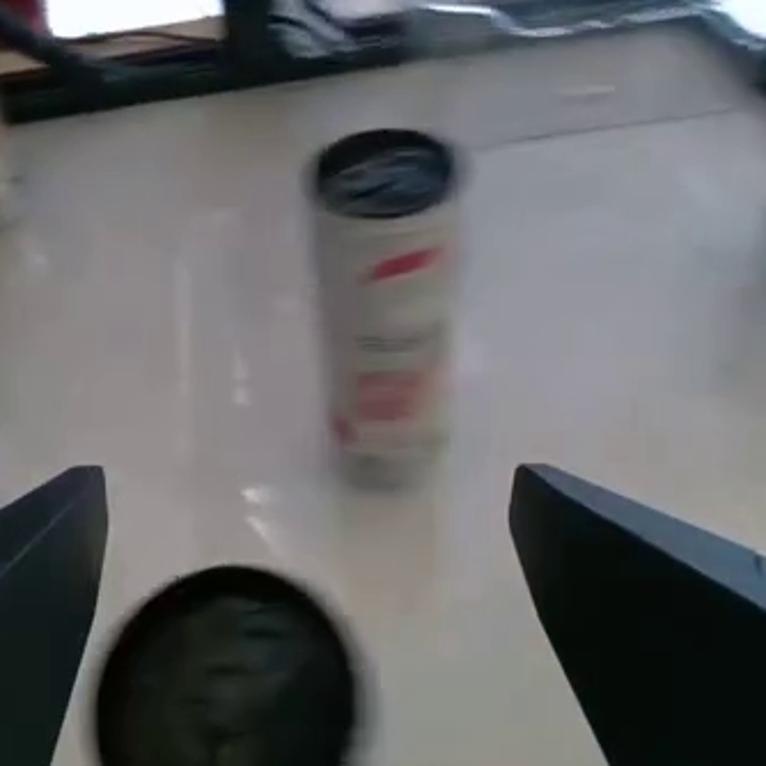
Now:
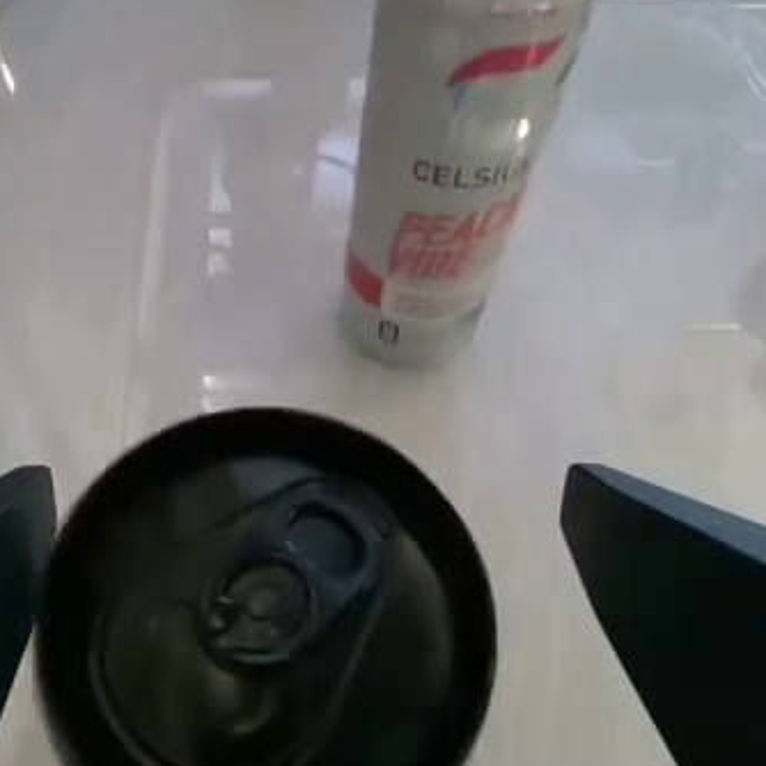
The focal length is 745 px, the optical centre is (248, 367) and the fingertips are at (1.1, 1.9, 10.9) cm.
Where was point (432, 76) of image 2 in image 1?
[353, 281]
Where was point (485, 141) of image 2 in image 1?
[404, 318]
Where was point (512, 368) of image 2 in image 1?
[479, 480]
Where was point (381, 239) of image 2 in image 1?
[347, 395]
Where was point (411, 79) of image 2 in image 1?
[340, 284]
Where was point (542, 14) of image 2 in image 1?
[422, 232]
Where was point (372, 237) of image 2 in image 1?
[339, 393]
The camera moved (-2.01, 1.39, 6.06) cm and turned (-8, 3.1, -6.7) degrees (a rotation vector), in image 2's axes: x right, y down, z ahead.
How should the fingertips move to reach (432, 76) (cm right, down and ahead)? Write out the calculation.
In image 1: (353, 281)
Lens distortion: small
Corrected for the turn = (353, 281) rotated by (8, -3.1, 6.7) degrees = (330, 185)
Parallax in y = 185 - 76 = 109 px
Pixels from centre = 185 - 367 = -182 px
Depth = (focal length × move down - pixels from centre × move ahead) / parallax = (745 × 1.39 - (-182) × 6.06) / 109 = (1035.55 - (-1102.92)) / 109 = 2138.47 / 109 = 19.6 cm
Right of the camera = (x - centre x) × depth / focal length = (432 - 248) × 19.6 / 745 = 4.8 cm
Down from the camera = (y - centre y) × depth / focal length = (76 - 367) × 19.6 / 745 = -7.7 cm
From the fingertips = (right, down, depth) - fingertips = (4.8, -7.7, 19.6) - (1.1, 1.9, 10.9) = (3.7, -9.6, 8.7) cm
Between the fingers? no
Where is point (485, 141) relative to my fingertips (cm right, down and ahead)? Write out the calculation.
In image 1: (404, 318)
Lens distortion: small
Corrected for the turn = (404, 318) rotated by (8, -3.1, 6.7) degrees = (375, 230)
Parallax in x = 375 - 485 = -110 px
Pixels from centre = 375 - 248 = 127 px
Depth = (focal length × move right - pixels from centre × move ahead) / parallax = (745 × (-2.01) - 127 × 6.06) / (-110) = (-1497.45 - 769.62) / (-110) = -2267.07 / (-110) = 20.6 cm
Right of the camera = (x - centre x) × depth / focal length = (485 - 248) × 20.6 / 745 = 6.6 cm
Down from the camera = (y - centre y) × depth / focal length = (141 - 367) × 20.6 / 745 = -6.2 cm
From the fingertips = (right, down, depth) - fingertips = (6.6, -6.2, 20.6) - (1.1, 1.9, 10.9) = (5.5, -8.1, 9.7) cm
Between the fingers? no
